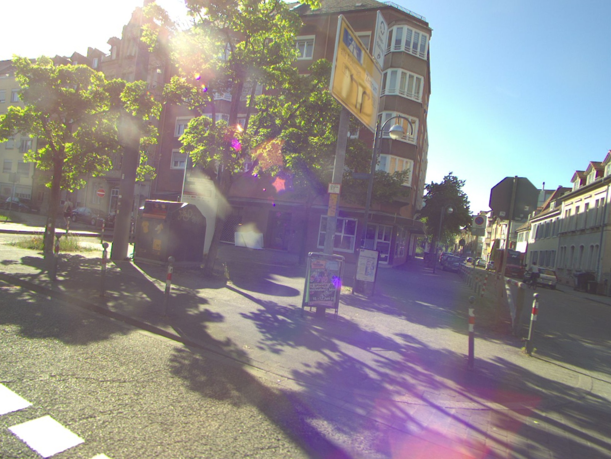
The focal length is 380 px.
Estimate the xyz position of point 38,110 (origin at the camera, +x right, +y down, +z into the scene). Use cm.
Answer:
(-733, -312, 1014)

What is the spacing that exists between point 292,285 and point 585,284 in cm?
2833

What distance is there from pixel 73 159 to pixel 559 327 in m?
14.5

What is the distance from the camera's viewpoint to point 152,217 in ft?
33.9

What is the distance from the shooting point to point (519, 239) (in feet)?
192

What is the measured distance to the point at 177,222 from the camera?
10.3 metres

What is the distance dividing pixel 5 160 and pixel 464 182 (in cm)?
5278

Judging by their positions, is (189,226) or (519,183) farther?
(189,226)

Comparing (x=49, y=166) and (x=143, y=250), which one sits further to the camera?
(x=49, y=166)

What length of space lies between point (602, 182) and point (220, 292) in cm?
3288

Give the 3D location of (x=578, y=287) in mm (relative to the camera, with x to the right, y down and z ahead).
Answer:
(20827, 4299, 29549)

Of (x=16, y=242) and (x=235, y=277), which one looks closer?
(x=235, y=277)

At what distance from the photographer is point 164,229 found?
33.0 feet

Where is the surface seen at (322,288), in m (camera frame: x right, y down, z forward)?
(0.32, 1.05, 7.01)

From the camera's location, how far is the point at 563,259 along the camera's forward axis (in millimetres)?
37329

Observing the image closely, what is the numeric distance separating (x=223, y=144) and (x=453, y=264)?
98.4 ft

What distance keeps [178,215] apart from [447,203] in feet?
91.4

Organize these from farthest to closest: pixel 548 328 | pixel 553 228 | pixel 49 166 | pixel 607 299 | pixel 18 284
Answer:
1. pixel 553 228
2. pixel 607 299
3. pixel 49 166
4. pixel 548 328
5. pixel 18 284

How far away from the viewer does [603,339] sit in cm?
930

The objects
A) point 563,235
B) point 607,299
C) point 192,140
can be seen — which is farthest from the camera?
point 563,235

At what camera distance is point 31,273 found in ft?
25.4

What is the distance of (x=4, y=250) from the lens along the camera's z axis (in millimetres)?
10215

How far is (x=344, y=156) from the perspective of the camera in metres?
7.21
